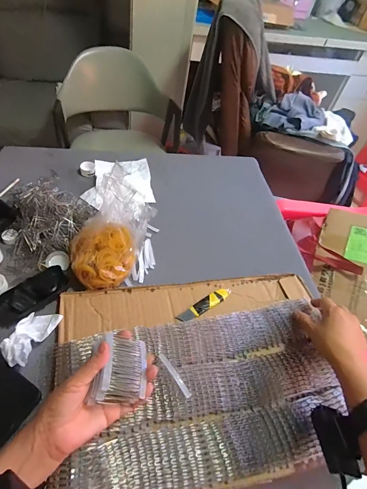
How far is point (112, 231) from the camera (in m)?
0.427
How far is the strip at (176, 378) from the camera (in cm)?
40.4
